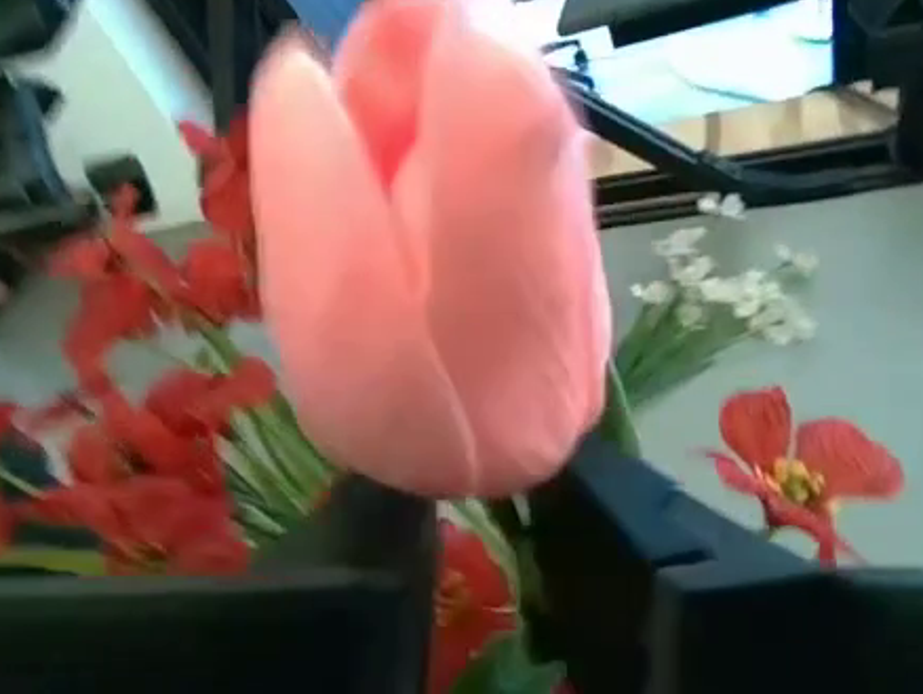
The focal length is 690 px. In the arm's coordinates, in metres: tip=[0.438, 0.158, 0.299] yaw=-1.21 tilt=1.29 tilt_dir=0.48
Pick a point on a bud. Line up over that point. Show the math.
Bud: pixel (426, 273)
Going straight down, the gripper lands at: (493, 430)
Error right in the picture: about 0.005 m, ignoring height (the point only appears left of the landing spot because of the viewpoint)
Error up in the picture: about -0.013 m, ignoring height (the point only appears above the landing spot because of the viewpoint)
Picture right, in the arm's axes = (cos(yaw), sin(yaw)) = (cos(-1.21), sin(-1.21)) = (0.353, -0.936)
Picture up, in the arm's axes = (-sin(yaw), cos(yaw)) = (0.936, 0.353)
Move = error right * picture right + error up * picture up = 0.005 * (0.353, -0.936) + (-0.013) * (0.936, 0.353) = (-0.010, -0.009) m
Target = tip + move = (0.438, 0.158) + (-0.010, -0.009) = (0.428, 0.149) m
Distance to move = sqrt((-0.010)^2 + (-0.009)^2) = 0.013 m
Lined up to begin with (within 0.02 m)? 0.013 < 0.02, so yes
